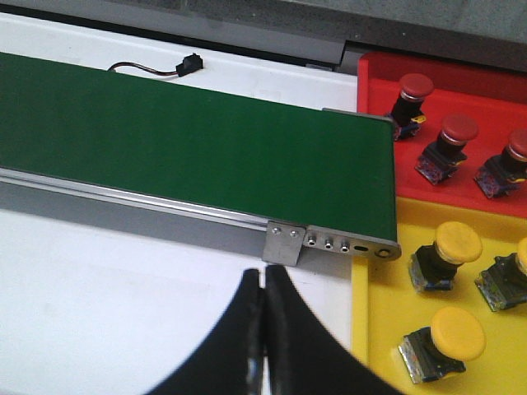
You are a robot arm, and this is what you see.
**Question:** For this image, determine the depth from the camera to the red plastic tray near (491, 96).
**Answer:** 57.6 cm

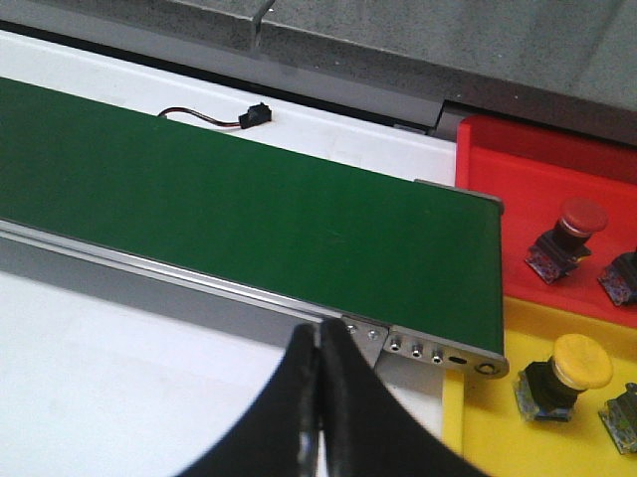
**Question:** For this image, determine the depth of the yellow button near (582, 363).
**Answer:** 31.7 cm

